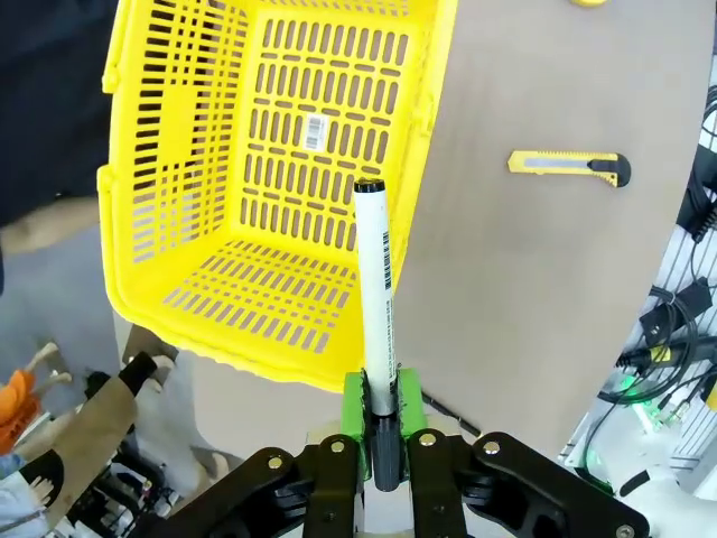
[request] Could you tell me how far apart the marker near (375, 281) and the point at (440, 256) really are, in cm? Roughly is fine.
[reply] 35cm
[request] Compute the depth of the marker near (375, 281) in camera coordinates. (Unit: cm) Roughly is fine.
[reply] 12cm
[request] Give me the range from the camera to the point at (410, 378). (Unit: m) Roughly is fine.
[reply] 0.14m
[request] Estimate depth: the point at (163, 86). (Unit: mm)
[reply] 306mm
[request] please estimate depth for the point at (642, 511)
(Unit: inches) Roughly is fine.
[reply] 17in
